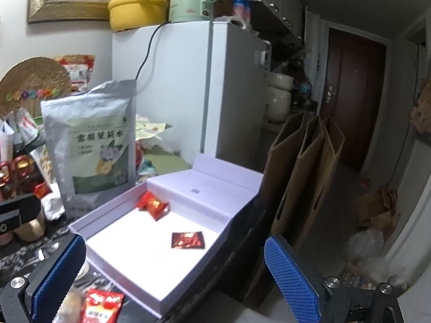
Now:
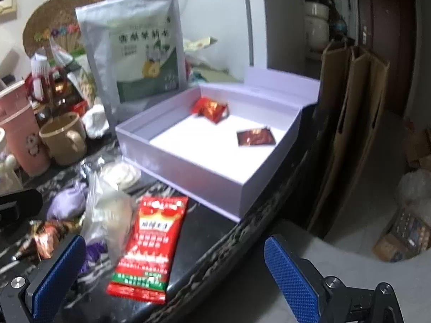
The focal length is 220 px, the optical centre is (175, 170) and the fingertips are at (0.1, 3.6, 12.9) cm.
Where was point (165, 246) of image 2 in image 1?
out of view
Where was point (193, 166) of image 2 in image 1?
[125, 277]
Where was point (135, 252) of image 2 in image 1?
out of view
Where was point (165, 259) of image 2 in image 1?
out of view
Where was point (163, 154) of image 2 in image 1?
[104, 262]
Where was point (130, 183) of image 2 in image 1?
[79, 276]
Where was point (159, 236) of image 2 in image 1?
out of view
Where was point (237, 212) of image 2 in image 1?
[159, 312]
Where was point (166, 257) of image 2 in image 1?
out of view
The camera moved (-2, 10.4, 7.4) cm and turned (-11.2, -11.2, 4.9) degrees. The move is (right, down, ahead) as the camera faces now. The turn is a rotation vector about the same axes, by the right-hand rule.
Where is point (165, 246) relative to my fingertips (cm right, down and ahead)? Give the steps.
Same point in image 1: out of view, so can't triangulate
Depth by eye ≈ 21.7 cm
Right of the camera ≈ -1.1 cm
Down from the camera ≈ 7.8 cm
From the fingertips = (right, down, depth) − fingertips = (-1.1, 7.8, 21.7) − (0.1, 3.6, 12.9) = (-1.2, 4.2, 8.8) cm
Between the fingers? no
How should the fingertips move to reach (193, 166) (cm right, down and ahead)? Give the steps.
Same point in image 1: (125, 277)
Lens distortion: too large to triangulate
Depth by eye ≈ 24.1 cm
Right of the camera = (x − centre x) × depth / focal length = (193 − 175) × 24.1 / 220 = 2.0 cm
Down from the camera = (y − centre y) × depth / focal length = (166 − 170) × 24.1 / 220 = -0.4 cm
From the fingertips = (right, down, depth) − fingertips = (2.0, -0.4, 24.1) − (0.1, 3.6, 12.9) = (1.9, -4.0, 11.2) cm
Between the fingers? no
